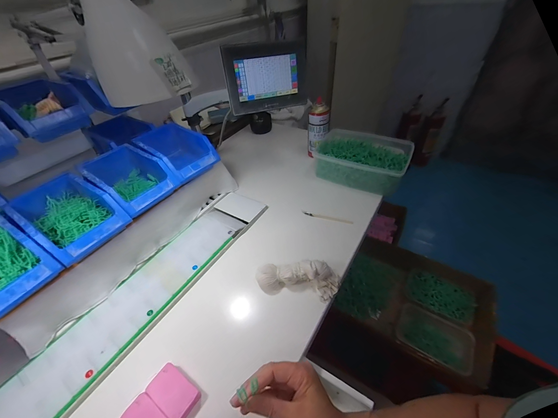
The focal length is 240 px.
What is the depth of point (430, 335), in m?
0.601
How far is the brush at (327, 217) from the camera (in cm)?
62.4
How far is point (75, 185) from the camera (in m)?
0.427
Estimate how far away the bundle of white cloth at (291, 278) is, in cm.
47.9
